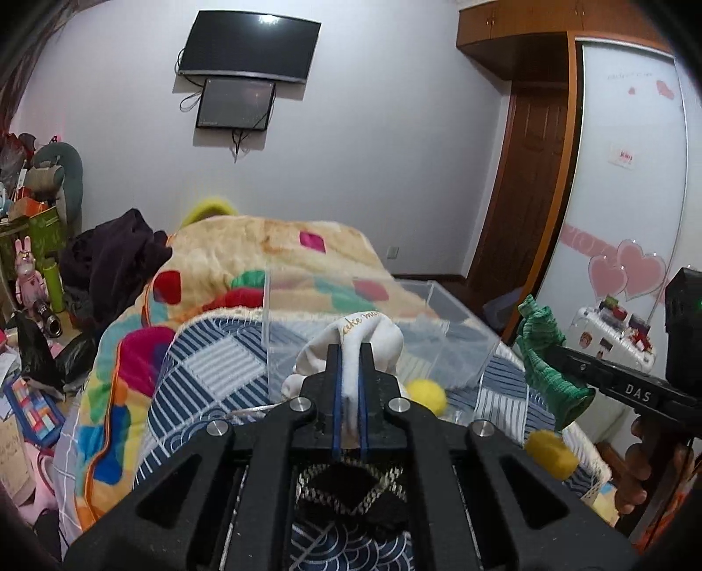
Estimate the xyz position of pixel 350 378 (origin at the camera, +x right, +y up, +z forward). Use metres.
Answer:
(-0.001, -0.037, 0.102)

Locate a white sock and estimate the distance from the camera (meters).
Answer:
(373, 333), 0.134 meters

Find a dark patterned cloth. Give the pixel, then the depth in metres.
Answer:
(351,487), 0.139 metres

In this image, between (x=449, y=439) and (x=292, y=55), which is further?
(x=292, y=55)

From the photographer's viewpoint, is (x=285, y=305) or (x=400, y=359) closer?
(x=400, y=359)

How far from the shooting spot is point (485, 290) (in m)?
2.165

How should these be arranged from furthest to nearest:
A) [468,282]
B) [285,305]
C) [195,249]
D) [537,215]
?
1. [468,282]
2. [537,215]
3. [195,249]
4. [285,305]

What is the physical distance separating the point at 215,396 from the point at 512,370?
1.258 ft

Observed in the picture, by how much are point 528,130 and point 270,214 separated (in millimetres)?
2118

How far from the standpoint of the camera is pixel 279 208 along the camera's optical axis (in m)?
1.517

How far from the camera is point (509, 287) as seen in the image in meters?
1.933

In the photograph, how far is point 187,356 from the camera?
25.4cm

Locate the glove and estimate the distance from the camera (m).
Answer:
(546, 374), 0.164 m

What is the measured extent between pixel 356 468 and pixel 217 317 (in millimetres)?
273

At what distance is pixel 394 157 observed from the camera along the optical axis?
1650 millimetres

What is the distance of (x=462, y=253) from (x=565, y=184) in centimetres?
142.7

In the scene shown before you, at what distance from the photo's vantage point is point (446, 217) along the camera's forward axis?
206.7cm

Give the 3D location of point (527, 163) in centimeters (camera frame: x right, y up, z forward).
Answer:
(140.8, 97.2, 167.6)

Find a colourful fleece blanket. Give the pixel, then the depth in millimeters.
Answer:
(245, 254), 689 millimeters

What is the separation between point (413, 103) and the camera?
4.941ft

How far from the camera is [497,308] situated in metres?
1.695

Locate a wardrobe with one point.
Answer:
(627,175)

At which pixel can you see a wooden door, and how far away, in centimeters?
[526, 175], 170.1 centimeters
